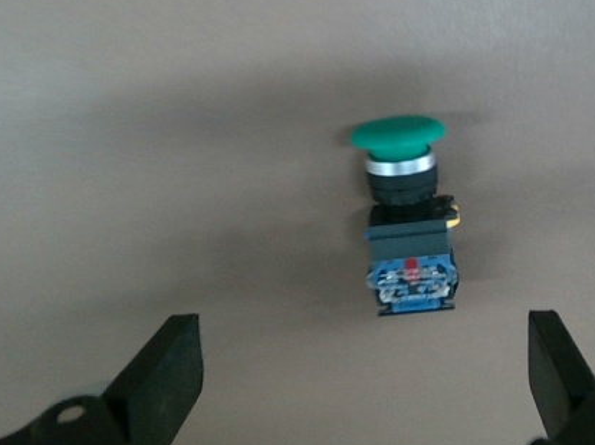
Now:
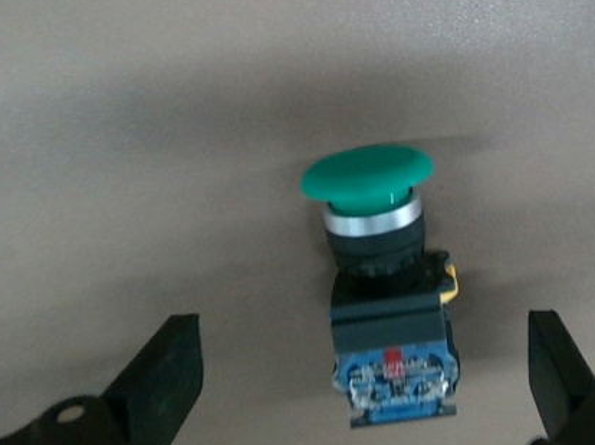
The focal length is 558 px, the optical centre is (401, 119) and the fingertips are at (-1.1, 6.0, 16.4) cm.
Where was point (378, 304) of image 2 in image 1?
[402, 226]
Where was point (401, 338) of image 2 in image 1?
[418, 251]
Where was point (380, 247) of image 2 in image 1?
[404, 185]
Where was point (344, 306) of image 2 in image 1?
[377, 226]
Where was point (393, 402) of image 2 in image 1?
[409, 298]
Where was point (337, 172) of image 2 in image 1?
[377, 130]
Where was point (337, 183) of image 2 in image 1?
[377, 137]
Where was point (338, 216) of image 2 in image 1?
[375, 161]
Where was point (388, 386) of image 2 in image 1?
[407, 286]
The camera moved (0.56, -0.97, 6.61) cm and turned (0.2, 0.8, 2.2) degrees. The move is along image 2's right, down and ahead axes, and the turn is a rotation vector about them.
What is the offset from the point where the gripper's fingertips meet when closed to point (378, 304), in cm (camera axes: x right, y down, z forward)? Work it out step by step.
In image 1: (402, 226)
Lens distortion: small
Without the rotation = (402, 226) rotated by (-0.2, -0.8, -2.2) degrees = (398, 228)
Parallax in y = 228 − 304 = -76 px
Pixels from centre = 228 − 119 = 109 px
Depth = (focal length × move down − pixels from centre × move ahead) ÷ parallax = (558 × (-0.97) − 109 × 6.61) ÷ (-76) = (-541.26 − 720.49) ÷ (-76) = -1261.75 ÷ (-76) = 16.6 cm
Right of the camera = (x − centre x) × depth ÷ focal length = (378 − 401) × 16.6 ÷ 558 = -0.7 cm
Down from the camera = (y − centre y) × depth ÷ focal length = (304 − 119) × 16.6 ÷ 558 = 5.5 cm
Offset = (right, down, depth) − fingertips = (-0.7, 5.5, 16.6) − (-1.1, 6.0, 16.4) = (0.4, -0.5, 0.2) cm
Would the fingertips close on that exact spot? yes
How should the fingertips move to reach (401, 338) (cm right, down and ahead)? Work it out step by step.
In image 1: (418, 251)
Lens distortion: small
Without the rotation = (418, 251) rotated by (-0.2, -0.8, -2.2) degrees = (415, 252)
Parallax in y = 252 − 338 = -86 px
Pixels from centre = 252 − 119 = 133 px
Depth = (focal length × move down − pixels from centre × move ahead) ÷ parallax = (558 × (-0.97) − 133 × 6.61) ÷ (-86) = (-541.26 − 879.13) ÷ (-86) = -1420.39 ÷ (-86) = 16.5 cm
Right of the camera = (x − centre x) × depth ÷ focal length = (401 − 401) × 16.5 ÷ 558 = 0.0 cm
Down from the camera = (y − centre y) × depth ÷ focal length = (338 − 119) × 16.5 ÷ 558 = 6.5 cm
Offset = (right, down, depth) − fingertips = (0.0, 6.5, 16.5) − (-1.1, 6.0, 16.4) = (1.1, 0.5, 0.1) cm
Would the fingertips close on that exact spot? yes
